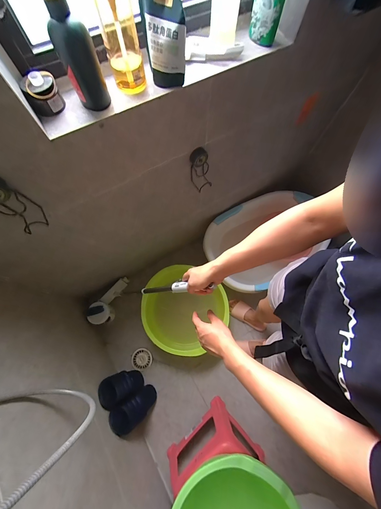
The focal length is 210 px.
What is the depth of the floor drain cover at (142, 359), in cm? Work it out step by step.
Edge pixels: (142, 347), (142, 371)
Actual size ≈ 13.3 cm
Apparent size = 371 − 347 = 24 px
Distance = focal length × actual size ÷ apparent size = 210 × 13.3 ÷ 24 = 116.4 cm
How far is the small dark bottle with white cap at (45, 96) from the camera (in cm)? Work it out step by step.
Edge pixels: (30, 71), (53, 116)
Actual size ≈ 10.5 cm
Apparent size = √((53 − 30)² + (116 − 71)²) = 51 px
Distance = focal length × actual size ÷ apparent size = 210 × 10.5 ÷ 51 = 43.2 cm
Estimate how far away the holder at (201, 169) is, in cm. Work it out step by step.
Edge pixels: (194, 149), (200, 192)
Actual size ≈ 16.0 cm
Apparent size = √((200 − 194)² + (192 − 149)²) = 43 px
Distance = focal length × actual size ÷ apparent size = 210 × 16.0 ÷ 43 = 78.1 cm
